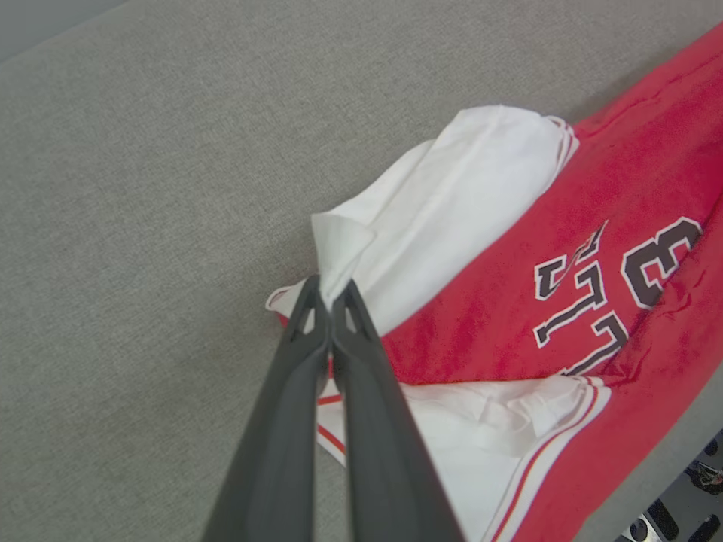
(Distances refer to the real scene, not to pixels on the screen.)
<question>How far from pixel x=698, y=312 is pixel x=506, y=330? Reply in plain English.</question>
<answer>Just about 136 millimetres.</answer>
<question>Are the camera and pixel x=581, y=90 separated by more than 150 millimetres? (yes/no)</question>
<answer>Yes.</answer>
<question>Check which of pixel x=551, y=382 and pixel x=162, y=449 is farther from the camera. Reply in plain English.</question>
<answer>Looks like pixel x=551, y=382.</answer>
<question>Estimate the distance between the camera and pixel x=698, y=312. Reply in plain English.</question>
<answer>Estimated at 249 millimetres.</answer>
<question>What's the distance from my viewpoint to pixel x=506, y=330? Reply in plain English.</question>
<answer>Depth: 230 millimetres.</answer>
